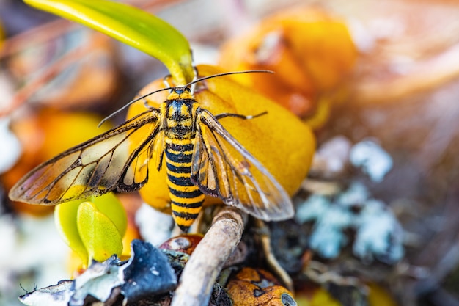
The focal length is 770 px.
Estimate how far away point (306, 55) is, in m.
0.112
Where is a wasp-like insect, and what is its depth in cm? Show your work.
Pixel: (183, 159)
Endpoints: (20, 179), (267, 170)
Size in the image = sqrt((267 - 20)^2 + (179 - 170)^2) = 247 px
Actual size: about 2.7 cm
Depth = focal length * actual size / size in the image = 770 * 2.7 / 247 = 8.4 cm
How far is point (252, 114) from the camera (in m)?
0.088
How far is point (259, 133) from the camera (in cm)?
8.8
